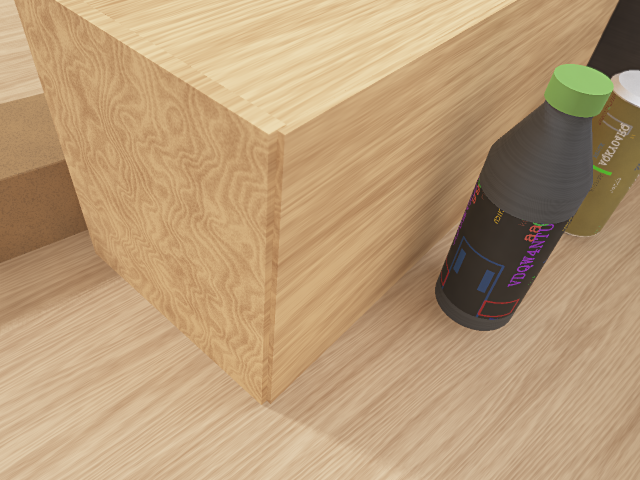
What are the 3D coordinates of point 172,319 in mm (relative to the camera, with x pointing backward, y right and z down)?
(-364, -100, 54)

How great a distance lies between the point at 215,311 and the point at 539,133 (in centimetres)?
20.3

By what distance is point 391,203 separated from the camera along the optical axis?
1.010 feet

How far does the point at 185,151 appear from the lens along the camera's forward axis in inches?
9.06

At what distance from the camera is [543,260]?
1.113 ft

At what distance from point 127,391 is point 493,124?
0.306 meters

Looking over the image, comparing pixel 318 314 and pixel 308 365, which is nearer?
pixel 318 314

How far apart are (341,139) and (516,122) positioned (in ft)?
0.874

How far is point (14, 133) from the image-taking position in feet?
1.255

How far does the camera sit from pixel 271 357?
0.971 ft

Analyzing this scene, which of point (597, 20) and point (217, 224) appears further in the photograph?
point (597, 20)

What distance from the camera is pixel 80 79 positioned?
10.35 inches

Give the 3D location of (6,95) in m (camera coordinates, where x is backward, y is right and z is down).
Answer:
(-0.531, -0.311, -0.143)

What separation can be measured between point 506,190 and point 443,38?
99 mm

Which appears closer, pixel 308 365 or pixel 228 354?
pixel 228 354

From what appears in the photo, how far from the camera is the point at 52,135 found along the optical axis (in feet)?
1.263

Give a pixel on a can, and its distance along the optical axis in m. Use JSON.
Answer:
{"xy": [612, 155], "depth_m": 0.402}

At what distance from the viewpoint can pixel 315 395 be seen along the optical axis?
34.2cm
